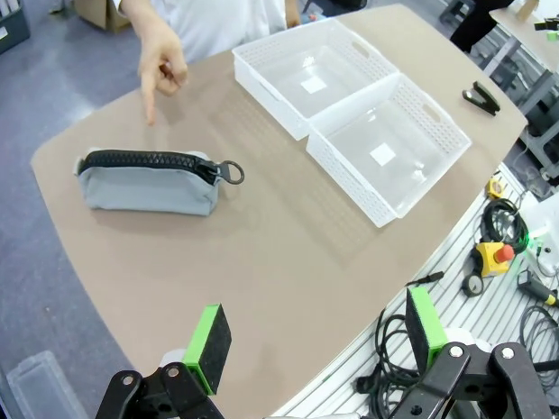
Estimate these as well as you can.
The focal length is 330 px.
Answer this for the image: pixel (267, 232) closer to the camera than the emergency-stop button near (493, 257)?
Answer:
yes
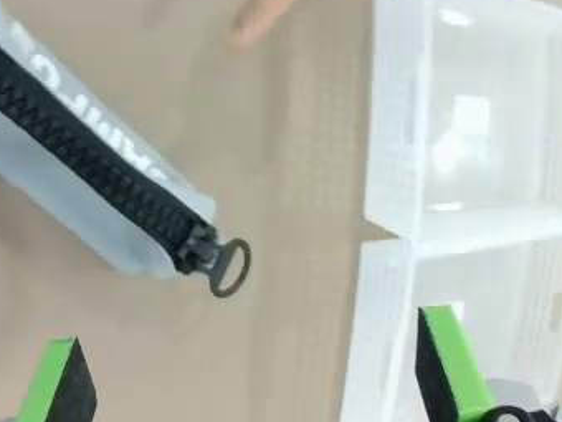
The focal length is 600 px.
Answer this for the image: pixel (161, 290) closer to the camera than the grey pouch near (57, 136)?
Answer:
no
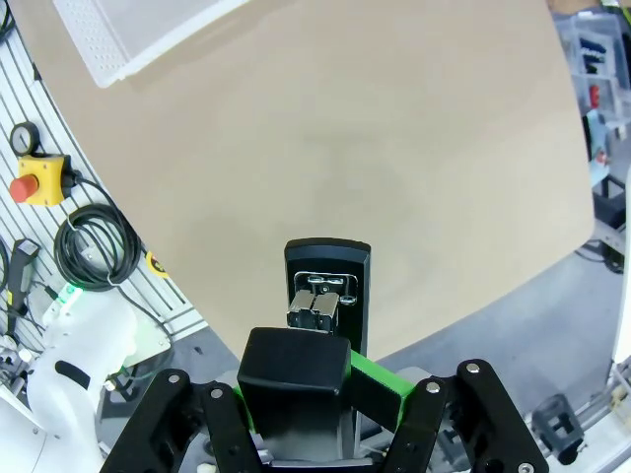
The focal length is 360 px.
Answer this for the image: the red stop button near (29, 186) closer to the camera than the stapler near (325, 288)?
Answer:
no
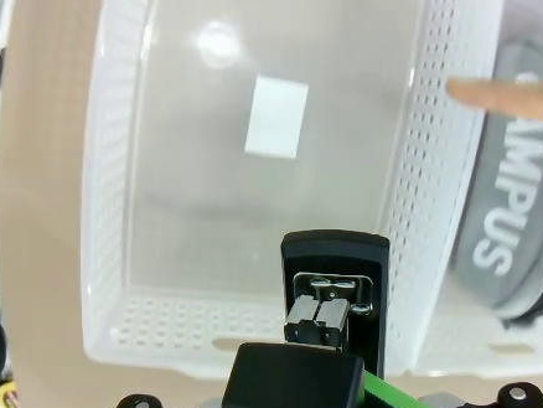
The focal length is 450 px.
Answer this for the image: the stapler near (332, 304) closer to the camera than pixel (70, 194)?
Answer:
yes
